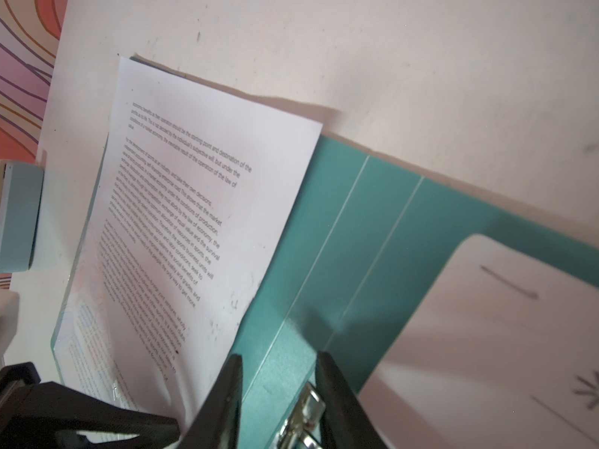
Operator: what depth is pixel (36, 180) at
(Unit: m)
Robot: It's about 0.311 m away.
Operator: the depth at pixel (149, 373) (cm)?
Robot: Close to 16.7 cm.
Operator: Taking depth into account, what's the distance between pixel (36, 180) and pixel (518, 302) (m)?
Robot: My estimate is 0.488 m.
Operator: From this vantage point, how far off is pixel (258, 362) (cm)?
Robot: Maybe 12.2 cm.
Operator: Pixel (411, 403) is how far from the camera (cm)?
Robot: Close to 9.0 cm.
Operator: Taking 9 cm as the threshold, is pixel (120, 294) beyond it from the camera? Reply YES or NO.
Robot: YES
